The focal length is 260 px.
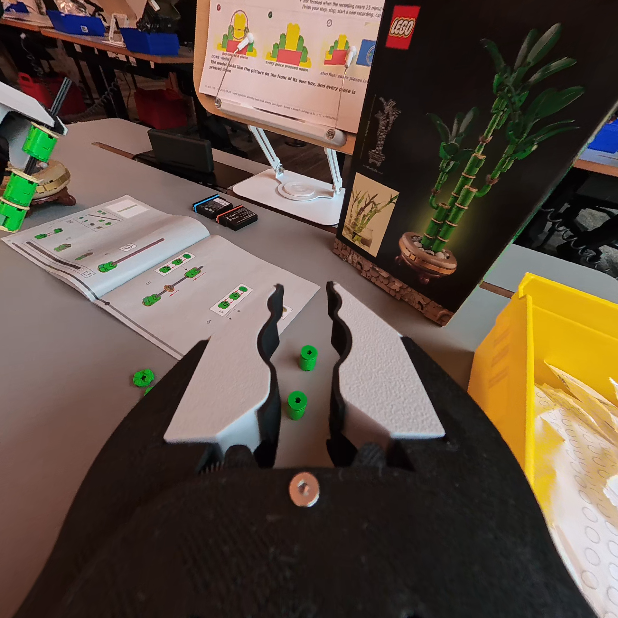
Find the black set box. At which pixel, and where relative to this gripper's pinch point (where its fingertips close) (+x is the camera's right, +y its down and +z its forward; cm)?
[468, 150], offset (13.8, -12.2, 6.8)

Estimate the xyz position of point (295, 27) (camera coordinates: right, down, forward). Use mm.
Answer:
(-17, -358, 329)

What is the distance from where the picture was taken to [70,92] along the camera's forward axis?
2755 millimetres

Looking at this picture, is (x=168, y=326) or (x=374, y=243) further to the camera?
(x=374, y=243)

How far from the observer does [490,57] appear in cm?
18.9

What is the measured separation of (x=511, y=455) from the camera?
5.9 cm

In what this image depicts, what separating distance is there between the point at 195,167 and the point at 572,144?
582mm

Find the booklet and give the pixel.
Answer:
(134, 260)

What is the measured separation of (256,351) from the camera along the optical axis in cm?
8.9

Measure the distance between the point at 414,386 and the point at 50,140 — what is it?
0.333 m

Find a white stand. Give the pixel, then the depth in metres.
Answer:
(294, 190), 0.509 metres

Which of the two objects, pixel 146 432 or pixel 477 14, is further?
pixel 477 14

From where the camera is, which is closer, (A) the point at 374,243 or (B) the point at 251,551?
(B) the point at 251,551

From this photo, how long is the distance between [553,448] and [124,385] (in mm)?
318

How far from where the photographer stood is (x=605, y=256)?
1.956m

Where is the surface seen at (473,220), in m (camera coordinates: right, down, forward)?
(0.153, -0.082, 0.240)

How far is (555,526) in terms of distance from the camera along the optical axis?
0.409 ft

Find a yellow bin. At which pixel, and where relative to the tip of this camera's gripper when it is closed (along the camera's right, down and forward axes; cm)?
[551,351], offset (23.6, 5.4, 9.7)

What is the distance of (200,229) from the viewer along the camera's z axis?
0.383 m

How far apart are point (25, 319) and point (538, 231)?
2.301 m

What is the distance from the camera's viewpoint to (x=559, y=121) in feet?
0.583
